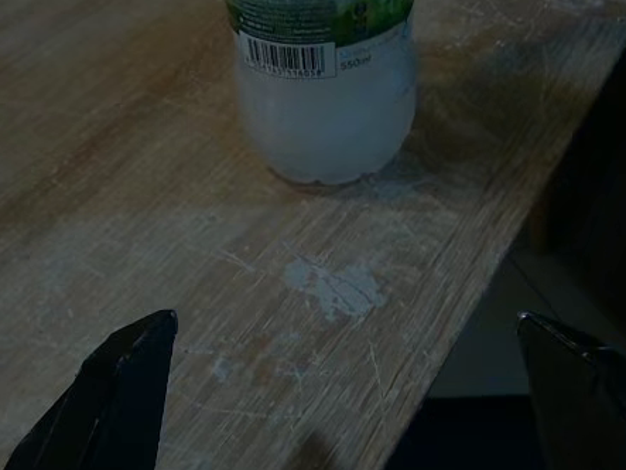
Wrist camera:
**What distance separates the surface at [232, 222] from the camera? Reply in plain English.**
About 8.2 inches.

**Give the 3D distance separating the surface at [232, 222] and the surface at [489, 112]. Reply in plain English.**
4.5 inches or so.

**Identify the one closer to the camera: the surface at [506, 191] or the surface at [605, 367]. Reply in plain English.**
The nearer one is the surface at [605, 367].

